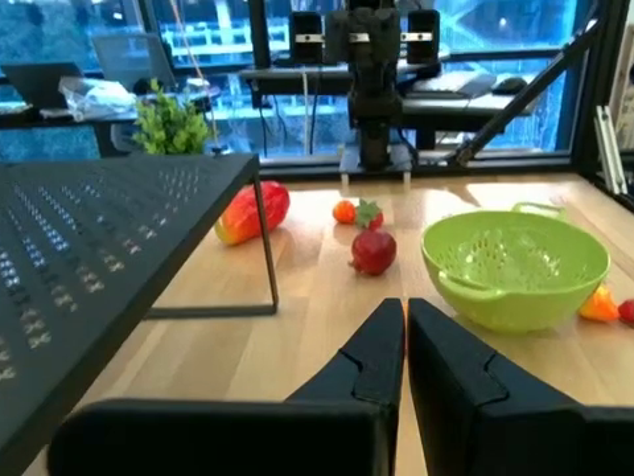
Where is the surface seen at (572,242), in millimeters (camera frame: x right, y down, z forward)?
(225, 4, 354)

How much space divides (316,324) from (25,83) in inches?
97.73

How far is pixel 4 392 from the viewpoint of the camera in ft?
0.422

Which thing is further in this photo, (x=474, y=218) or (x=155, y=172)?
(x=474, y=218)

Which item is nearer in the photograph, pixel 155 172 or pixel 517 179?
pixel 155 172

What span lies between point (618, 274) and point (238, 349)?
0.388 m

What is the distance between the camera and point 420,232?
1.785 feet

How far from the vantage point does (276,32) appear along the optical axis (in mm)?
1248

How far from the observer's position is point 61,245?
0.221 metres

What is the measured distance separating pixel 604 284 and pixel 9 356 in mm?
461

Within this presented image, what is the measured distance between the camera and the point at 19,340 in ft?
0.495

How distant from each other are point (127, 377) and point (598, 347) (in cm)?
38.1

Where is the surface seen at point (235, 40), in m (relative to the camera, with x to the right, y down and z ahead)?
(-0.642, -1.589, 3.524)

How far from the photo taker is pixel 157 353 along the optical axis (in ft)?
1.240

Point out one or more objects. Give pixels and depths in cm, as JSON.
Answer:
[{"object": "bowl", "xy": [514, 265], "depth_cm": 37.3}]

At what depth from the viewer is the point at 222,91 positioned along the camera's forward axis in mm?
3475

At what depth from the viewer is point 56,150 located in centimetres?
306.2

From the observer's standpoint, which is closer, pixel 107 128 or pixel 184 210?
pixel 184 210
